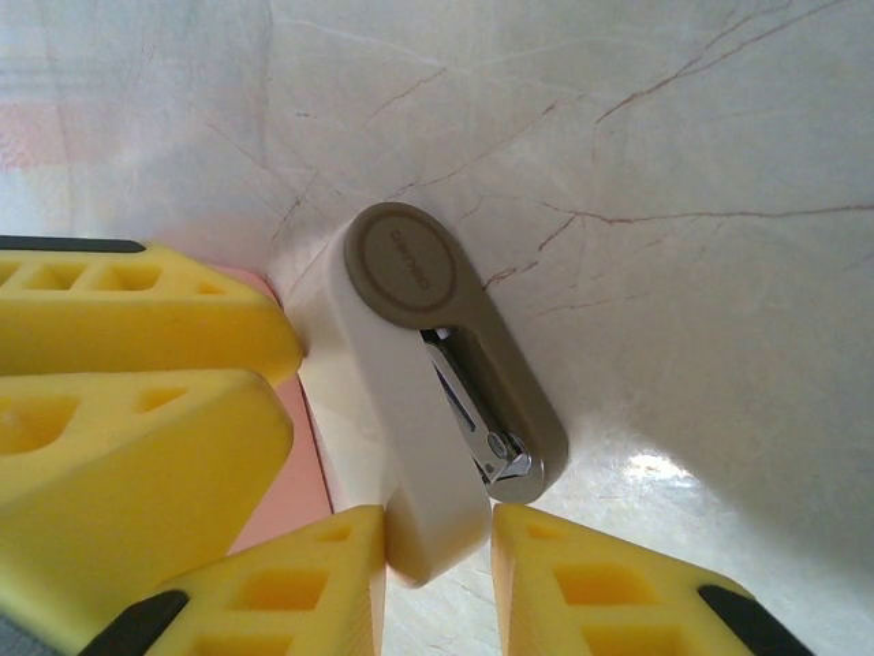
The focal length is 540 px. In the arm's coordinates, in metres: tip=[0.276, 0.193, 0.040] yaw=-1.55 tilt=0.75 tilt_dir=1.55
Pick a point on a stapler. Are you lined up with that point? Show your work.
Stapler: at (434, 420)
Going straight down, the gripper lands at: (439, 532)
Gap right in the picture ≈ -0.005 m
Gap up in the picture ≈ 0.019 m
Picture right, in the arm's axes = (cos(yaw), sin(yaw)) = (cos(-1.55), sin(-1.55)) = (0.021, -1.000)
Picture up, in the arm's axes = (-sin(yaw), cos(yaw)) = (1.000, 0.021)
Move = gap right * picture right + gap up * picture up = -0.005 * (0.021, -1.000) + 0.019 * (1.000, 0.021) = (0.019, 0.005) m
New position = tip + move = (0.276, 0.193) + (0.019, 0.005) = (0.295, 0.198) m
Length of the move = sqrt(0.019^2 + 0.005^2) = 0.01965 m
Lined up (within 0.02 m)? 0.01965 < 0.02, so yes
